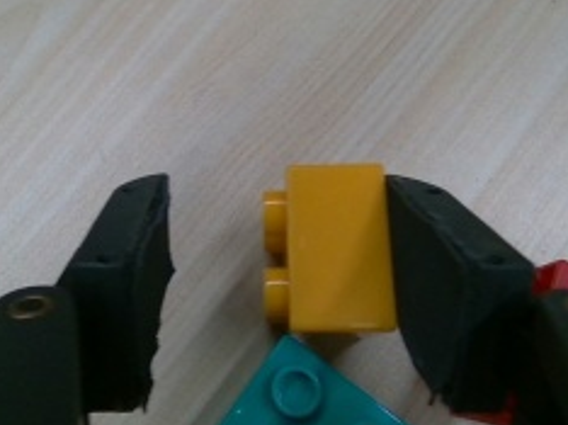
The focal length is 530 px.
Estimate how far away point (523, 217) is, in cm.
13.0
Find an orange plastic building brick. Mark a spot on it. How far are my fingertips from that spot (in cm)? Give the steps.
Where the fingertips would meet: at (275, 227), depth: about 11.4 cm
Orange plastic building brick: at (326, 217), depth: about 9.5 cm
Ahead = object depth - fingertip depth = 9.5 - 11.4 = -1.9 cm
Right of the fingertips: about 0.8 cm
Down from the fingertips: about -0.3 cm
Distance = sqrt(ahead^2 + right^2 + down^2) = sqrt((-1.9)^2 + 0.8^2 + (-0.3)^2) = 2.1 cm
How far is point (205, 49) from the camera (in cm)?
15.0
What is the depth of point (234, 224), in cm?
13.4
